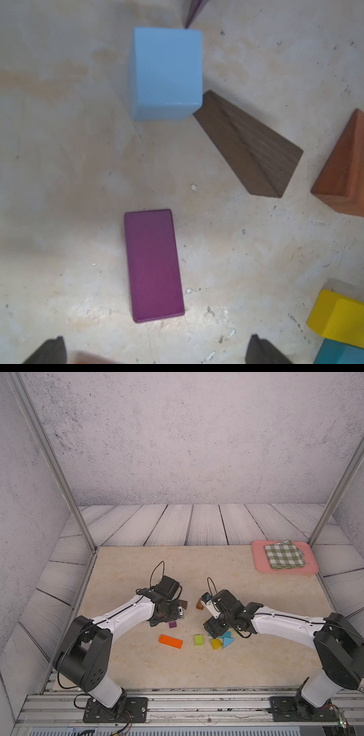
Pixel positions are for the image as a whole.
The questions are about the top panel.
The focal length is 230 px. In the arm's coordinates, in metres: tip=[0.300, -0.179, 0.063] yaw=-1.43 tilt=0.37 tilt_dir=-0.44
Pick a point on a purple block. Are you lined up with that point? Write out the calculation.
Purple block: pixel (153, 265)
Where the gripper would land: (137, 303)
Error right in the image: about 0.011 m
Error up in the image: about 0.018 m
Image right, in the arm's axes = (cos(yaw), sin(yaw)) = (cos(-1.43), sin(-1.43)) = (0.140, -0.990)
Image up, in the arm's axes = (-sin(yaw), cos(yaw)) = (0.990, 0.140)
Move = error right * image right + error up * image up = 0.011 * (0.140, -0.990) + 0.018 * (0.990, 0.140) = (0.019, -0.008) m
Target = tip + move = (0.300, -0.179) + (0.019, -0.008) = (0.319, -0.187) m
Distance to move = sqrt(0.019^2 + (-0.008)^2) = 0.021 m
Lined up (within 0.02 m)? 0.021 >= 0.02, so no
